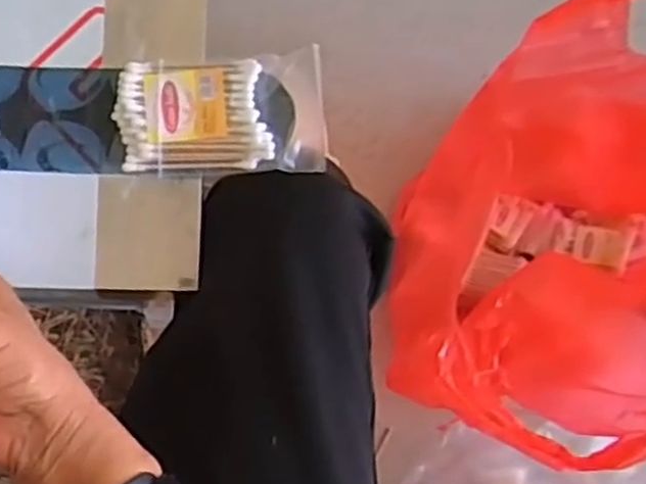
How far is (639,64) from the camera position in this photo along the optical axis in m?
0.842

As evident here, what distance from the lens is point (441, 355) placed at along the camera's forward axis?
0.696 meters

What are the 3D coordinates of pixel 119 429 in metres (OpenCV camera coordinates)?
(-0.090, 0.083, 0.328)

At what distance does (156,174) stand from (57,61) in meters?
0.086

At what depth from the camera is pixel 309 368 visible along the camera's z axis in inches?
15.31

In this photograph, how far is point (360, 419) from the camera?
1.337 feet

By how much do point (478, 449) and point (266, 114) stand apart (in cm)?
56.8

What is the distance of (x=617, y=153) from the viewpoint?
911 millimetres

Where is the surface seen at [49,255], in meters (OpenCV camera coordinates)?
(-0.152, 0.007, 0.418)

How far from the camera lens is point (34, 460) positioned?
31.5cm

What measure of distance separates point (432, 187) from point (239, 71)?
455 millimetres

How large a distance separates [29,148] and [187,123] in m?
0.090

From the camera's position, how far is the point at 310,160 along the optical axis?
0.437m

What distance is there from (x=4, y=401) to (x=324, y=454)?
0.154 metres

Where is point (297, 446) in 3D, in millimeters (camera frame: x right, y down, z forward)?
(-12, 99, 370)

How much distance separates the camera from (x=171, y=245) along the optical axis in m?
0.426

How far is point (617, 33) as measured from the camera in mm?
845
